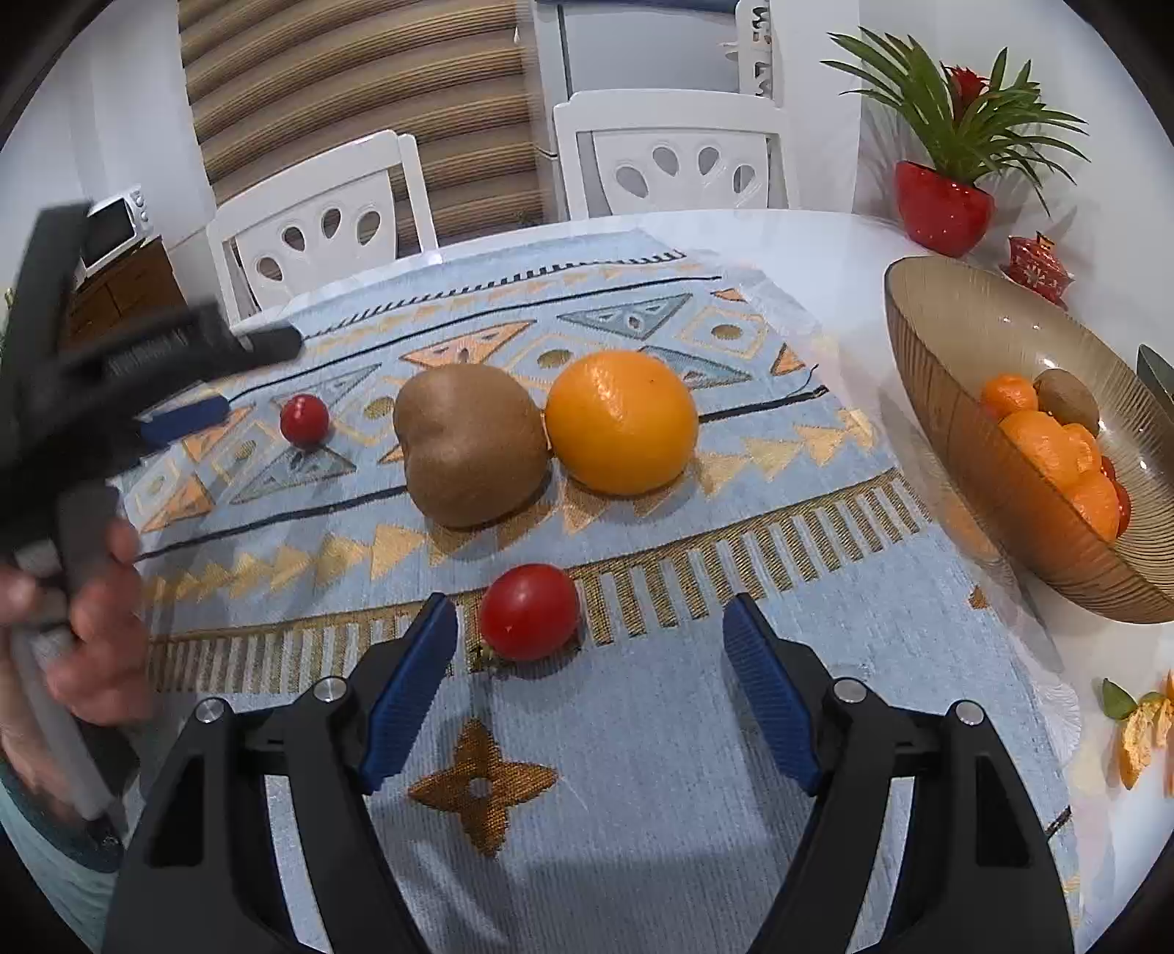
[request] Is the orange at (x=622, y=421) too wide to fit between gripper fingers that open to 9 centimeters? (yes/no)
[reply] No.
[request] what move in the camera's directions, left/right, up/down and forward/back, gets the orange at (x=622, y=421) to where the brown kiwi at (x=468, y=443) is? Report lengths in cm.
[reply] Left: 5.0 centimeters; down: 0.8 centimeters; back: 0.6 centimeters.
